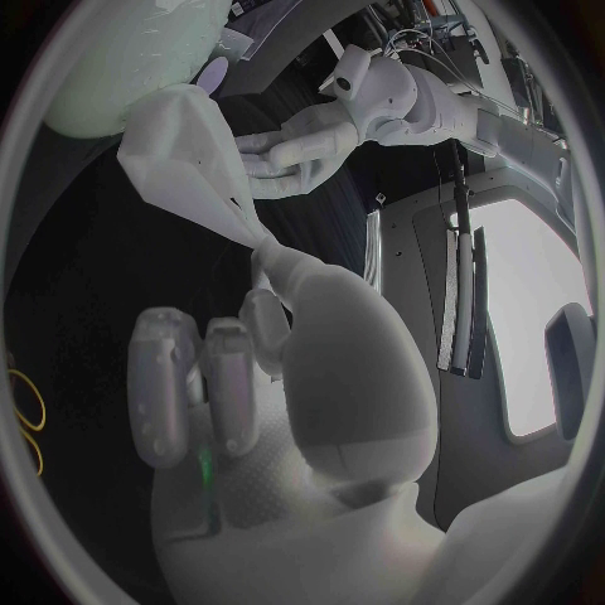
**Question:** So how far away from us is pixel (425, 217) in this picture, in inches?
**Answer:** Roughly 70.8 inches.

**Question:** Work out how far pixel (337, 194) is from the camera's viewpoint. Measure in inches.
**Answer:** Maybe 68.6 inches.

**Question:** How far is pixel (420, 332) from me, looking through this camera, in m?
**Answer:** Maybe 1.243 meters.

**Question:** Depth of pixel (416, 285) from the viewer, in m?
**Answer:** Roughly 1.486 meters.

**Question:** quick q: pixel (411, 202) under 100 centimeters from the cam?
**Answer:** No

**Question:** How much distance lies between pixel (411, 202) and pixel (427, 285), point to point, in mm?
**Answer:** They're about 1437 millimeters apart.

